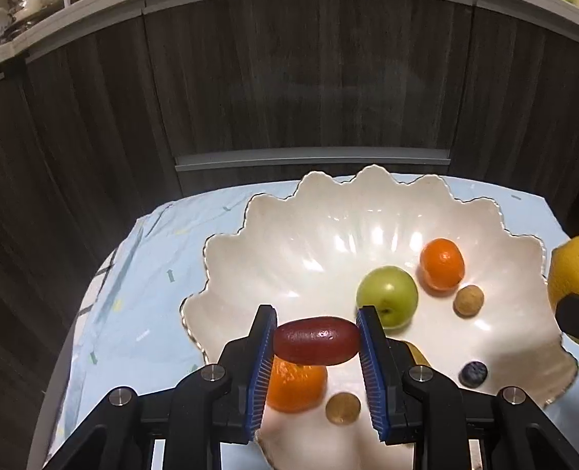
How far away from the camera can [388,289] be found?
21.7cm

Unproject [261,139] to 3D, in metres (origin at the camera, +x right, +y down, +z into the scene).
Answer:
(-0.057, -0.186, 0.596)

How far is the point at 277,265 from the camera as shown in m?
0.28

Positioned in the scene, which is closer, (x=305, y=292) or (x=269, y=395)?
(x=269, y=395)

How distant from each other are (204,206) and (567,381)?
40.4 cm

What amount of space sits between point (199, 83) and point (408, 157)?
43.2 cm

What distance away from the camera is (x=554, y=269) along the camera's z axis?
0.377 feet

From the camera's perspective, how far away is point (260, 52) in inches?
18.92

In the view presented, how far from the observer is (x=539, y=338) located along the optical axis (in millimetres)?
172

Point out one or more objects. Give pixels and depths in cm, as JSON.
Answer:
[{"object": "green apple", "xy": [387, 297], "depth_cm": 21.5}, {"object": "red oblong grape", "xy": [316, 340], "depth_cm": 10.6}, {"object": "white scalloped bowl", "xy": [320, 235], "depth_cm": 29.6}, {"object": "blueberry", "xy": [474, 374], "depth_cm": 18.6}]

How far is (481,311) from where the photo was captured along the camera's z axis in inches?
9.24

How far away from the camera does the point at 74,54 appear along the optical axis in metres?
0.46

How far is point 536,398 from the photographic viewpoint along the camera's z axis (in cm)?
13.3

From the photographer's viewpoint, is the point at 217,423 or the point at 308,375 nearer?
the point at 217,423

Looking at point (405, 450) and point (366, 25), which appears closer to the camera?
point (405, 450)

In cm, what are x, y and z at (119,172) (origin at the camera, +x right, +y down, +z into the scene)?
(-39.8, -14.3, 65.1)

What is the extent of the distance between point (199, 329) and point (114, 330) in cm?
12.2

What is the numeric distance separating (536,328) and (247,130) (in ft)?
1.83
